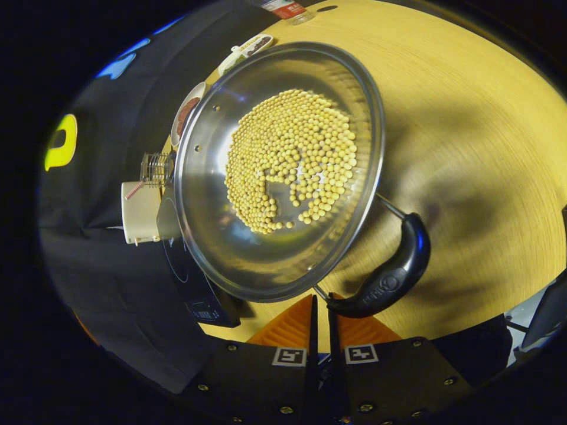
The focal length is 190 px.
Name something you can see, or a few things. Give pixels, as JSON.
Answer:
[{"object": "pot", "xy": [280, 171]}]

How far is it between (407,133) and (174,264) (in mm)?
465

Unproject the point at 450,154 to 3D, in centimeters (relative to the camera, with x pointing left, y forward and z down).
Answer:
(-13.1, 10.1, -5.6)

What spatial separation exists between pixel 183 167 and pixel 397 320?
0.324 m

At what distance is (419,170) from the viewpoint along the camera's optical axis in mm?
120

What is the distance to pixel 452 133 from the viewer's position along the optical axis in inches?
3.77

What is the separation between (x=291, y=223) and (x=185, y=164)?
6.87 inches

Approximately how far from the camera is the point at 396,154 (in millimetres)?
132

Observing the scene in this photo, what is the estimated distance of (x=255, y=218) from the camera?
20.6cm

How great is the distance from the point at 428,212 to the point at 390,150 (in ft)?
0.222

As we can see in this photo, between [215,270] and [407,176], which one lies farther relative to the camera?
[215,270]

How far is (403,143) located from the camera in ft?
0.414

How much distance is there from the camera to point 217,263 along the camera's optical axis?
0.652ft

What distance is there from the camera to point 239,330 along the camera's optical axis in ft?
1.036

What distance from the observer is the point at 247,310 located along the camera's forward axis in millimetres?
276

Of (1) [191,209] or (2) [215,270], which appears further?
(1) [191,209]

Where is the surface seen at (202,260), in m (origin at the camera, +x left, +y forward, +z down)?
(0.097, 0.203, 0.061)

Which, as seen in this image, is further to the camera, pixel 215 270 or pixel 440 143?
pixel 215 270
